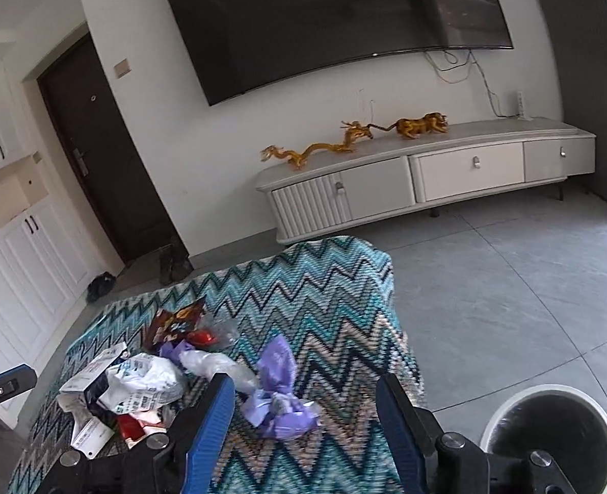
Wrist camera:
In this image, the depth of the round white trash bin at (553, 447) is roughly fourteen inches.
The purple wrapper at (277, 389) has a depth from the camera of ten inches.
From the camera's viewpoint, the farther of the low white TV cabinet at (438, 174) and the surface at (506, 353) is the low white TV cabinet at (438, 174).
